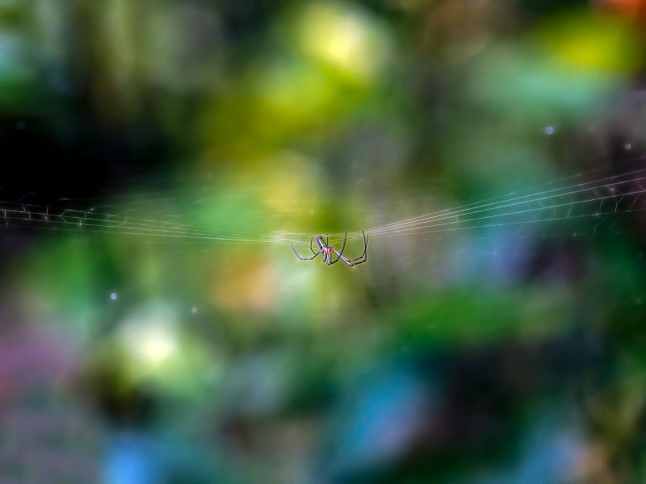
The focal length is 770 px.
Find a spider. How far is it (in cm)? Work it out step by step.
Position in the image: (334, 251)
Endpoints: (291, 248), (367, 252)
Size in pixels = sqrt((367 - 291)**2 + (252 - 248)**2) = 76 px
Physical size ~ 2.2 cm
Depth = focal length * physical size / size in pixels = 770 * 2.2 / 76 = 22.3 cm
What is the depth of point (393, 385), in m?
0.176
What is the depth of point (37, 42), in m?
0.169
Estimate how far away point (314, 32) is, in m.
0.171
